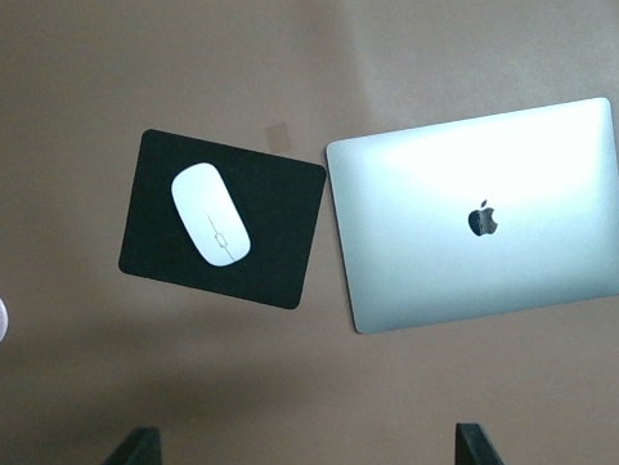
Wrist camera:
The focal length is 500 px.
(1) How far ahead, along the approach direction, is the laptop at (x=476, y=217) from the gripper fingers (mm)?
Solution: 375
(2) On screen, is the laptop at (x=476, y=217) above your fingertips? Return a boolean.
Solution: true
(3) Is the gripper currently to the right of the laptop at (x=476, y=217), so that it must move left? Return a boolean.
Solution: false
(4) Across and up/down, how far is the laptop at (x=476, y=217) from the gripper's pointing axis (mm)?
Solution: 153 right, 62 up
